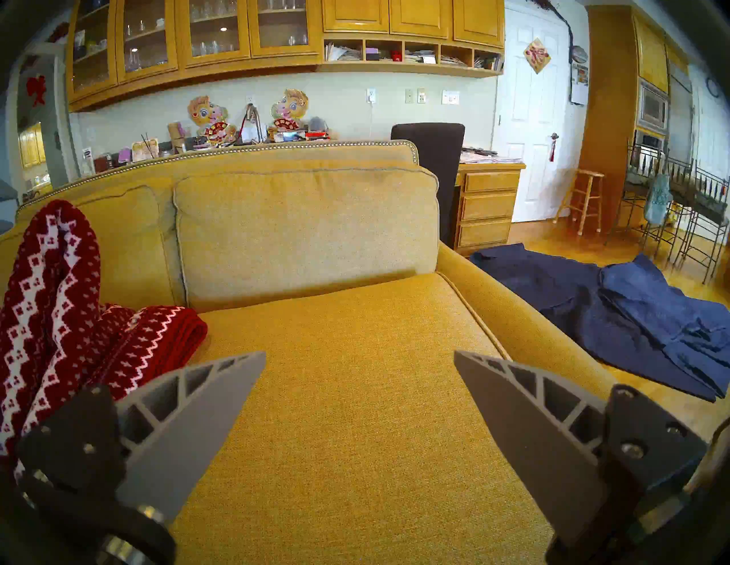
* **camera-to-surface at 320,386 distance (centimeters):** 33.6
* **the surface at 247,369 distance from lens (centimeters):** 9.2
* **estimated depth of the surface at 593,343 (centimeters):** 127.0
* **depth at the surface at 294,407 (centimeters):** 31.2
